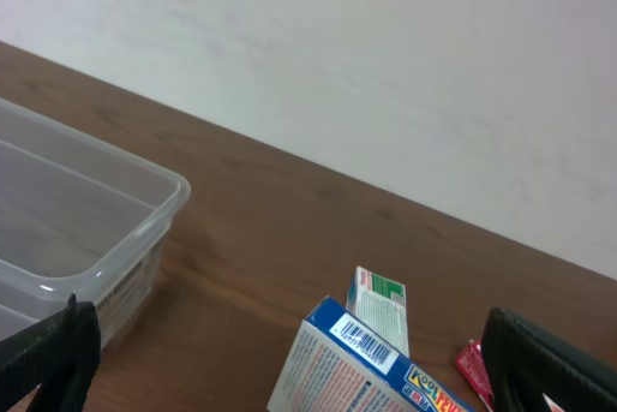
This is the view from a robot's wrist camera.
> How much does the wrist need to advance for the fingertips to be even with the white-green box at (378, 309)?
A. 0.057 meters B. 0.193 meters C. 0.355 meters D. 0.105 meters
B
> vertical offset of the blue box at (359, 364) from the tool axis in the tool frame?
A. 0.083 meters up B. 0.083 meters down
B
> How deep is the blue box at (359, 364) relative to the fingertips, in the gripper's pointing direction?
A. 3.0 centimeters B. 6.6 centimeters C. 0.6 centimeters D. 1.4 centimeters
B
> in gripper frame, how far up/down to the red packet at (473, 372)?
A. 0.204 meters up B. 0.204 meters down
B
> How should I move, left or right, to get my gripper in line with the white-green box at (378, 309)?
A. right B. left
A
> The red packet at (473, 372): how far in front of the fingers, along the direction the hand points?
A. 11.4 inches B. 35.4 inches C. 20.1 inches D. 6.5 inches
D
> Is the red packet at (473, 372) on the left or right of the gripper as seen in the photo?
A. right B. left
A
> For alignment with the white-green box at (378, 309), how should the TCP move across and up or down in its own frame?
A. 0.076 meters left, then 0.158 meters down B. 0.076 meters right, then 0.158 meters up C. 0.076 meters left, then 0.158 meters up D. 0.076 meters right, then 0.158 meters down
D
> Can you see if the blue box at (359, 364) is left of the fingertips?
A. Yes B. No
B
